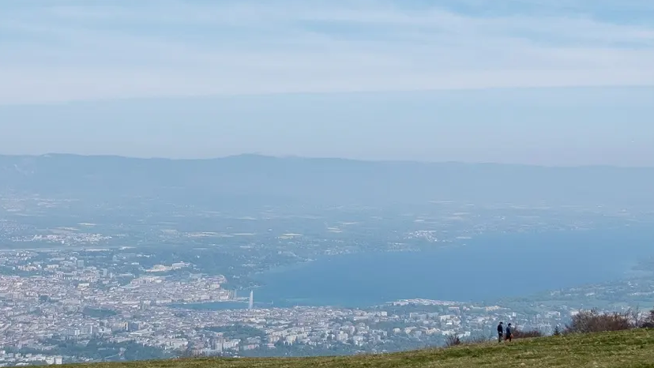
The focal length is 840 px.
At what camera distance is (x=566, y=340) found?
39.6 m

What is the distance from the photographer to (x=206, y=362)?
44.2 meters

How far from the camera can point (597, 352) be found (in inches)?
1375

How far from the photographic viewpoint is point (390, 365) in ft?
127

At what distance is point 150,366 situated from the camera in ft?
143
